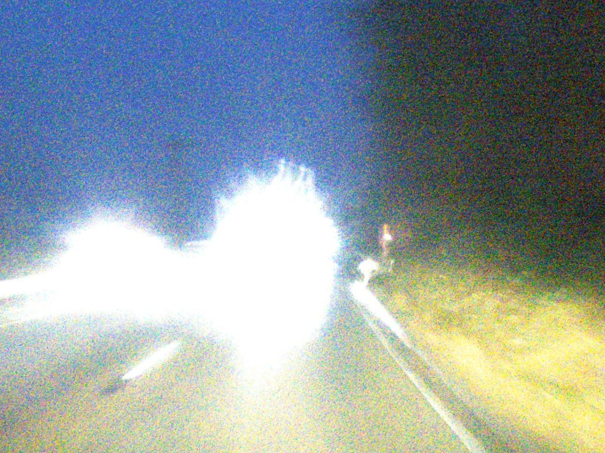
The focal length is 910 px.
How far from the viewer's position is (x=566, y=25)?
598 inches

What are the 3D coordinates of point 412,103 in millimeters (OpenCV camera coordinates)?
(4576, -4880, 37853)

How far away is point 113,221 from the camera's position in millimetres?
33452

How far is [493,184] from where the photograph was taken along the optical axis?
76.0 feet

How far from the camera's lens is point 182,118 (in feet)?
110

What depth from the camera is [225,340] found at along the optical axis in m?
15.0

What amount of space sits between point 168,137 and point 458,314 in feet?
63.0

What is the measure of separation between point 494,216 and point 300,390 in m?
13.3

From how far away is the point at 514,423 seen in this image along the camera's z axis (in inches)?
304

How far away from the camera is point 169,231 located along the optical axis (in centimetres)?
3380

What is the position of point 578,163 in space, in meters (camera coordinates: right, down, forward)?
(4.71, -1.03, 15.50)

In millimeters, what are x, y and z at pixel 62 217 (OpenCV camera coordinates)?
(-8697, -324, 33024)

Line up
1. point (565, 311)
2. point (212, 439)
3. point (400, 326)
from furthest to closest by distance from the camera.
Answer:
point (400, 326) → point (565, 311) → point (212, 439)

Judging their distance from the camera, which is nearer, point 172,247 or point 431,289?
point 431,289

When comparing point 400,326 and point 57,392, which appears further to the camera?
point 400,326

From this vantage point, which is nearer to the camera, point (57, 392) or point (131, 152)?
point (57, 392)

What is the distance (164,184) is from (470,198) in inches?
494

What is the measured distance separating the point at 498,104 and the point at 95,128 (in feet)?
57.1

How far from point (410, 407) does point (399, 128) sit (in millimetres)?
32930

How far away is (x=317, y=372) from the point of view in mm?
11397

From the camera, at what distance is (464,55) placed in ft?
64.1

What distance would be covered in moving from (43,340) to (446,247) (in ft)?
34.2

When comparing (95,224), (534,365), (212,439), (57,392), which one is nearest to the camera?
(212,439)
